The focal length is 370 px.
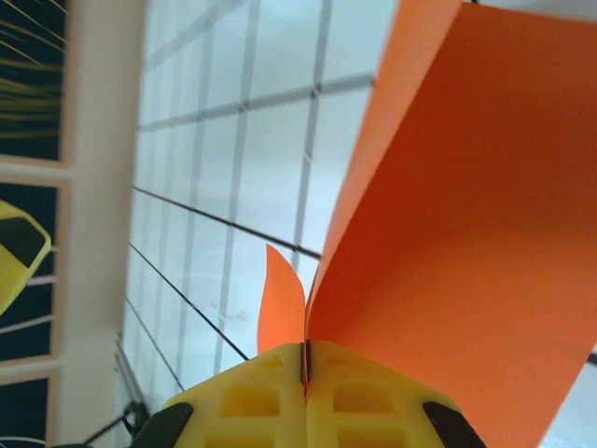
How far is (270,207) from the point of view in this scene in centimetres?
27.0

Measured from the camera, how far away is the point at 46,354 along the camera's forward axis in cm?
65.5

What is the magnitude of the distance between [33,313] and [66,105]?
1.185ft

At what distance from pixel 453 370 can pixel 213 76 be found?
0.339 m

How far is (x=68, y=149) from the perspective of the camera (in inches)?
24.42

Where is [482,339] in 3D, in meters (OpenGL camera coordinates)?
(0.070, -0.042, -0.138)

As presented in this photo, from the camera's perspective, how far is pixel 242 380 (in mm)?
71

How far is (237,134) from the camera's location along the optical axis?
31.9 centimetres

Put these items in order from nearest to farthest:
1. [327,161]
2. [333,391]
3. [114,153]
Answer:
[333,391]
[327,161]
[114,153]

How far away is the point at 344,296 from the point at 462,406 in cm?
6.6

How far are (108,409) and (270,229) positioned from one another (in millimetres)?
696

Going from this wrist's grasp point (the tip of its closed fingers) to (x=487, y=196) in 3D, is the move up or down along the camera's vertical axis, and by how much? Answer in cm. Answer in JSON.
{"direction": "up", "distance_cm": 4.6}

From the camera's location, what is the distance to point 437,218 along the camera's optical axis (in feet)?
0.491

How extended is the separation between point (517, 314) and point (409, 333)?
0.146 ft

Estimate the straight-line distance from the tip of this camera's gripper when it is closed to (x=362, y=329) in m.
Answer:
0.085

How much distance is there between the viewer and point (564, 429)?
118mm

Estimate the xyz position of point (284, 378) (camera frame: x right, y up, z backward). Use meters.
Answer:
(-0.003, -0.029, -0.071)

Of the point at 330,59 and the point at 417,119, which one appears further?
the point at 330,59

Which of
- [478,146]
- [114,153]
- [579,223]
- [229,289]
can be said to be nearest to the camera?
[579,223]

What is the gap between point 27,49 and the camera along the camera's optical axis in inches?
22.62

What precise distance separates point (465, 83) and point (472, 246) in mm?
62

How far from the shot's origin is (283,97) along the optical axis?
0.858 feet

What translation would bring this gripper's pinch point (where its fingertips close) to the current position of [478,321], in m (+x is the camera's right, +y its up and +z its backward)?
(0.067, -0.001, -0.046)

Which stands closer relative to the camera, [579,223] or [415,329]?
[579,223]

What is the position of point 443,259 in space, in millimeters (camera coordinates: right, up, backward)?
(59, -13, -149)

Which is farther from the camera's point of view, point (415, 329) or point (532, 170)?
point (415, 329)

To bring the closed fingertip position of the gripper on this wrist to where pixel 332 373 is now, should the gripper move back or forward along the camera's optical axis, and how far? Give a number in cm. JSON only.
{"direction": "back", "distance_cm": 2.0}
